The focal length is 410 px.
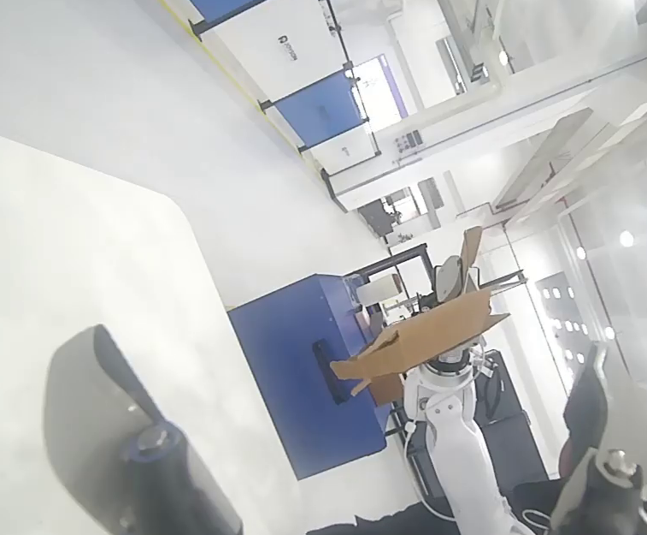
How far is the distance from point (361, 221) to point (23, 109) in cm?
731.2

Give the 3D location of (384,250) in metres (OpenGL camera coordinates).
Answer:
(1.285, 0.366, -8.745)

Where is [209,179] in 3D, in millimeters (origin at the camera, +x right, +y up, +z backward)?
(-724, 559, -2882)

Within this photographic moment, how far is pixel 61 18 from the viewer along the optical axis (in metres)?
2.033

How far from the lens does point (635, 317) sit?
21.783 feet

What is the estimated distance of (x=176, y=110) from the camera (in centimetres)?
282.7

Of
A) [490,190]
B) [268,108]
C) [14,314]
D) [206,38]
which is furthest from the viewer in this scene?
[490,190]

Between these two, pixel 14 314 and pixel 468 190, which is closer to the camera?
pixel 14 314

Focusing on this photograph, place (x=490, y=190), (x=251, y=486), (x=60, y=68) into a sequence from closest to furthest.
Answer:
(x=251, y=486)
(x=60, y=68)
(x=490, y=190)

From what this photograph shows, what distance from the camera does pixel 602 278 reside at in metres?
7.498

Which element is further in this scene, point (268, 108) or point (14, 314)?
point (268, 108)

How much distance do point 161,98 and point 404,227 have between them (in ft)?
21.057

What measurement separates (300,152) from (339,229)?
4.728ft

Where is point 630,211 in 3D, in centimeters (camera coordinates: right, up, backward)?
(538.3, 107.0, -659.9)

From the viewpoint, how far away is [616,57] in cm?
574.2

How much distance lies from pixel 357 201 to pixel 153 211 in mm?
6606

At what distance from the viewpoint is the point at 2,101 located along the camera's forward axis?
151.1 centimetres

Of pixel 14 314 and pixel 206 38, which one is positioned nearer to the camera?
pixel 14 314

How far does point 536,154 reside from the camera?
25.580ft

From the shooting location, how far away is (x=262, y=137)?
15.265 ft

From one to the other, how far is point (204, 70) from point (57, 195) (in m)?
3.553

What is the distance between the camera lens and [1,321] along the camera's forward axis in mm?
379

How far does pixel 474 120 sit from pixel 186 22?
4.333m
